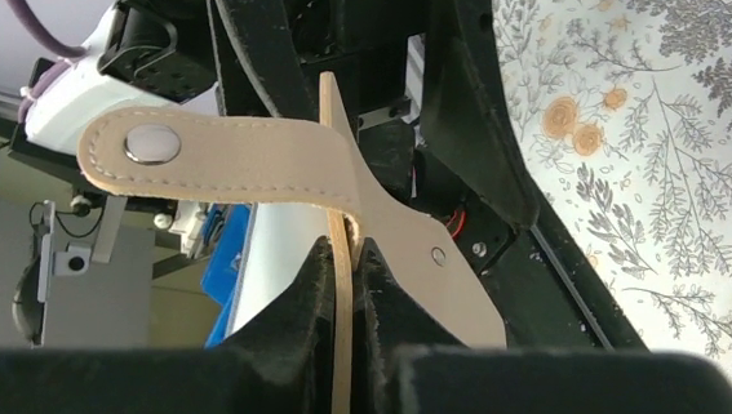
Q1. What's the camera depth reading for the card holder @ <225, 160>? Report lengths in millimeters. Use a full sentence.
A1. The card holder @ <225, 160> appears at a camera distance of 102 millimetres.

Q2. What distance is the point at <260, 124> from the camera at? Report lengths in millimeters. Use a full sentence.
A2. Looking through the camera, the point at <260, 124> is about 109 millimetres away.

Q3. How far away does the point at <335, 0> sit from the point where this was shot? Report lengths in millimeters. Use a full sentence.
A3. The depth of the point at <335, 0> is 212 millimetres.

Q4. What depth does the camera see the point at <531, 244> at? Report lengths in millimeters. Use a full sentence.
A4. In camera coordinates, the point at <531, 244> has a depth of 503 millimetres.

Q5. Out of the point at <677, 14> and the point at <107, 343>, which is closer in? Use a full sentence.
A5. Of the point at <677, 14> and the point at <107, 343>, the shallower in depth is the point at <677, 14>.

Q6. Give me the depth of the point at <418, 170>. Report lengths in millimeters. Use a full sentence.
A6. The point at <418, 170> sits 552 millimetres from the camera.

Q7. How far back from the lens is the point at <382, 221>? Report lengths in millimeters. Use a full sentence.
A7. The camera depth at the point at <382, 221> is 173 millimetres.

